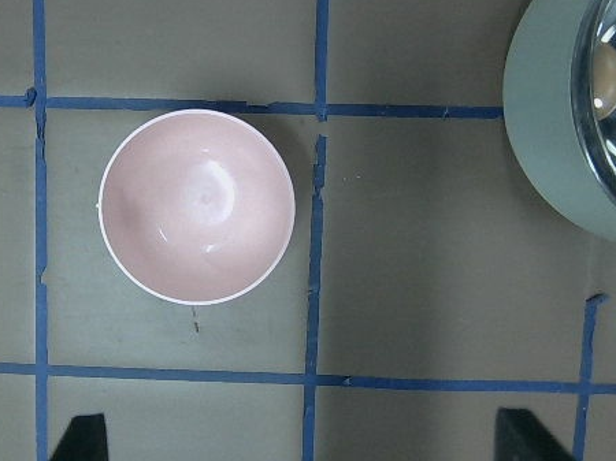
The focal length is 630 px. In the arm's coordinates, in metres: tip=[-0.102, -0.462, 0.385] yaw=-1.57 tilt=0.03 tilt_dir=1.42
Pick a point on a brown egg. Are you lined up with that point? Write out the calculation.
Brown egg: at (609, 77)
Going straight down, the gripper lands at: (277, 233)
Gap right in the picture ≈ 0.248 m
Gap up in the picture ≈ 0.117 m
Picture right, in the arm's axes = (cos(yaw), sin(yaw)) = (cos(-1.57), sin(-1.57)) = (0.001, -1.000)
Picture up, in the arm's axes = (-sin(yaw), cos(yaw)) = (1.000, 0.001)
Move = gap right × picture right + gap up × picture up = 0.248 × (0.001, -1.000) + 0.117 × (1.000, 0.001) = (0.117, -0.248) m
Goal = tip + move = (-0.102, -0.462) + (0.117, -0.248) = (0.015, -0.710) m
Distance to move = √(0.117² + (-0.248)²) = 0.274 m
Lined up (within 0.02 m)? 0.274 ≥ 0.02, so no
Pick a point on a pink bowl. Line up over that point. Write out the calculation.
Pink bowl: at (196, 200)
Going straight down, the gripper lands at: (277, 233)
Gap right in the picture ≈ -0.068 m
Gap up in the picture ≈ 0.020 m
Picture right, in the arm's axes = (cos(yaw), sin(yaw)) = (cos(-1.57), sin(-1.57)) = (0.001, -1.000)
Picture up, in the arm's axes = (-sin(yaw), cos(yaw)) = (1.000, 0.001)
Move = gap right × picture right + gap up × picture up = -0.068 × (0.001, -1.000) + 0.020 × (1.000, 0.001) = (0.020, 0.068) m
Goal = tip + move = (-0.102, -0.462) + (0.020, 0.068) = (-0.082, -0.394) m
Distance to move = √(0.020² + 0.068²) = 0.071 m
Lined up already (within 0.02 m)? 0.071 ≥ 0.02, so no
